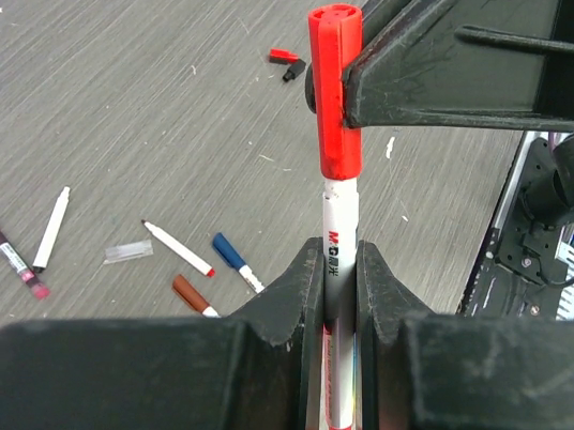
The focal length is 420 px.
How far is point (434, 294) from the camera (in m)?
0.461
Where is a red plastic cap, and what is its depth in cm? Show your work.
Position in the image: (334, 22)
Edge pixels: (334, 4), (342, 178)
Apparent size = sqrt((342 - 334)**2 + (178 - 4)**2) = 174 px
Physical size ~ 4.2 cm
Depth = focal length * physical size / apparent size = 420 * 4.2 / 174 = 10.1 cm
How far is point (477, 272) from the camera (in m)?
0.487
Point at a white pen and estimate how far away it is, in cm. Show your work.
Position in the image: (48, 241)
Edge pixels: (36, 273), (67, 187)
Apparent size = sqrt((67 - 36)**2 + (273 - 187)**2) = 91 px
Physical size ~ 8.3 cm
Depth = focal length * physical size / apparent size = 420 * 8.3 / 91 = 38.3 cm
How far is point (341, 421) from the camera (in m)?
0.150
